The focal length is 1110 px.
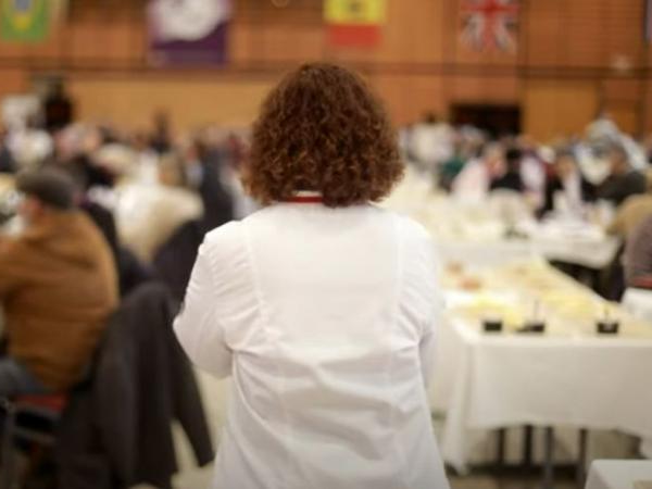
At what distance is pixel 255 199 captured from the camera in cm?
221

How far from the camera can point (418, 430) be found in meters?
2.11

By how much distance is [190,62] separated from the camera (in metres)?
19.6

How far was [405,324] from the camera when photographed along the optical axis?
2.11 m

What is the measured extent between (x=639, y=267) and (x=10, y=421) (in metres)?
2.98

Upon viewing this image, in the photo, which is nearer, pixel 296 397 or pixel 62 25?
pixel 296 397

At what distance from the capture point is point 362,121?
6.93 feet

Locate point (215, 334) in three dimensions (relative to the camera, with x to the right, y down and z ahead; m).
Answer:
(-0.21, 0.17, 2.13)

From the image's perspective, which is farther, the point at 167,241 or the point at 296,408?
the point at 167,241

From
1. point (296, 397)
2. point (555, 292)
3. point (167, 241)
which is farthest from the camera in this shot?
point (167, 241)

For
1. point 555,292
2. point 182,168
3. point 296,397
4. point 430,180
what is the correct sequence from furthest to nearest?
point 430,180
point 182,168
point 555,292
point 296,397

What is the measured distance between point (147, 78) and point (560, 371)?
16.8 m

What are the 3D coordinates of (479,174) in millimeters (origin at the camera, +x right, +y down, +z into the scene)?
(1585, -723, 11431)

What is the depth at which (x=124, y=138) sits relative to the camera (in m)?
17.1

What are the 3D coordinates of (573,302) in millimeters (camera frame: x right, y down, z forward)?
(1002, 236, 4498)

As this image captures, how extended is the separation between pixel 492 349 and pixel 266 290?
2.04m

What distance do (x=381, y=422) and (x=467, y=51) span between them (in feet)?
59.6

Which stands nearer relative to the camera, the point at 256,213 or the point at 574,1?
the point at 256,213

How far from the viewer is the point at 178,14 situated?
16.1 m

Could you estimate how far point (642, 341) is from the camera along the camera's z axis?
400cm

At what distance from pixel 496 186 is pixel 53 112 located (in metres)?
11.0

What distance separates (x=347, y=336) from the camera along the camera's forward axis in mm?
2063

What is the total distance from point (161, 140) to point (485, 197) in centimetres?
763
